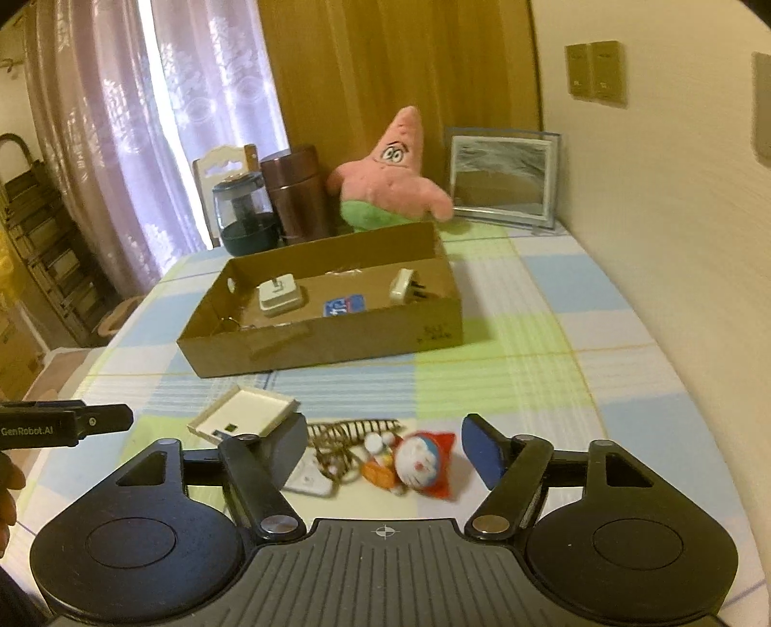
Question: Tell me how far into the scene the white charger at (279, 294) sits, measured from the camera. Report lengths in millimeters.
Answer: 494 mm.

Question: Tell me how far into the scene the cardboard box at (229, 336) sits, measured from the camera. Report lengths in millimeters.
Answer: 378 mm.

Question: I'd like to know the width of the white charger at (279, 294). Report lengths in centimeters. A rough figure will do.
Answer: 6 cm.

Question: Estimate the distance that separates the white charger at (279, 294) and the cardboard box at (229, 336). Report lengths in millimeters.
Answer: 133 mm.

